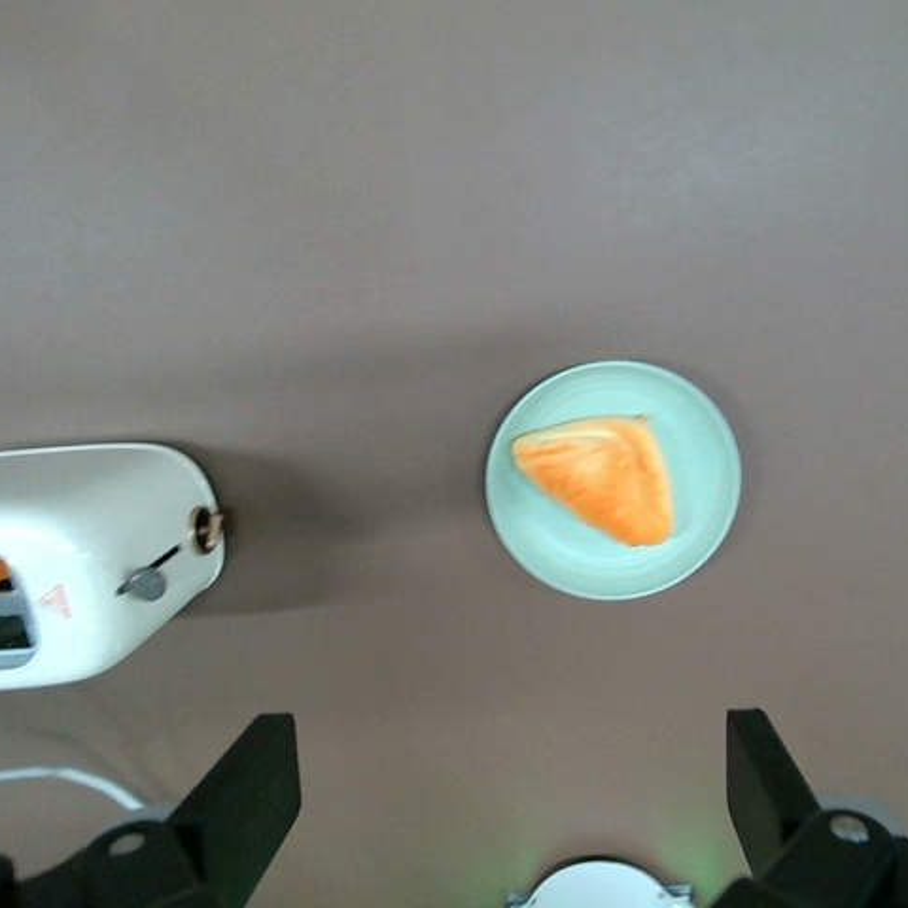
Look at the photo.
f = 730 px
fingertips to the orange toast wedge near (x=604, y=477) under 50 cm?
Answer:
Yes.
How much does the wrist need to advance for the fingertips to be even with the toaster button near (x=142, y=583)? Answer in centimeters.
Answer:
31.6 cm.
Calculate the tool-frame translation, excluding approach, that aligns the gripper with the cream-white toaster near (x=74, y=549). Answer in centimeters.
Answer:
30.2 cm left, then 4.5 cm down.
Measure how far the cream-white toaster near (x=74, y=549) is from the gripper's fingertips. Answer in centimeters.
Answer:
42.7 cm.
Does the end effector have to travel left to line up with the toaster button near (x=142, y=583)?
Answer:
Yes.
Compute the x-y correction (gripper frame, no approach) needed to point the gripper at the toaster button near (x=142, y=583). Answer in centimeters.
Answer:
27.1 cm left, then 7.3 cm down.
